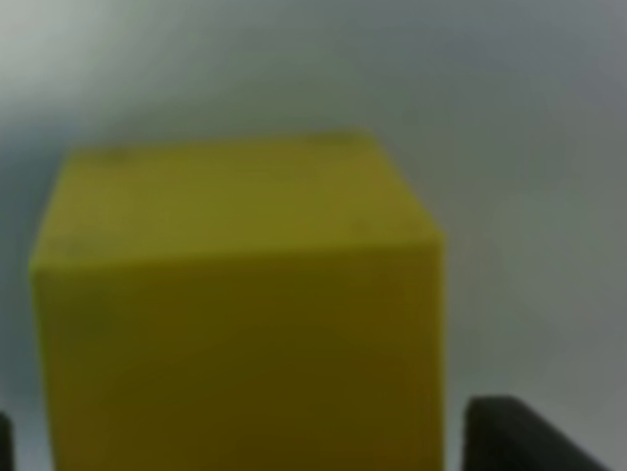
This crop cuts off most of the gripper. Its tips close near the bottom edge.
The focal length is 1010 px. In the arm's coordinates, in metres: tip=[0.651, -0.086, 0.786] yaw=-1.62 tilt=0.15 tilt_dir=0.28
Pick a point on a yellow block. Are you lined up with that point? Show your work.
Yellow block: at (237, 339)
Where the gripper would land: (213, 460)
Offset right in the image ≈ 0.002 m
Offset up in the image ≈ 0.022 m
Image right, in the arm's axes = (cos(yaw), sin(yaw)) = (cos(-1.62), sin(-1.62)) = (-0.049, -0.999)
Image up, in the arm's axes = (-sin(yaw), cos(yaw)) = (0.999, -0.049)
Move = offset right * image right + offset up * image up = 0.002 * (-0.049, -0.999) + 0.022 * (0.999, -0.049) = (0.022, -0.003) m
Target = tip + move = (0.651, -0.086) + (0.022, -0.003) = (0.673, -0.089) m
Length of the move = sqrt(0.022^2 + (-0.003)^2) = 0.022 m
Lined up (within 0.02 m)? 0.022 >= 0.02, so no
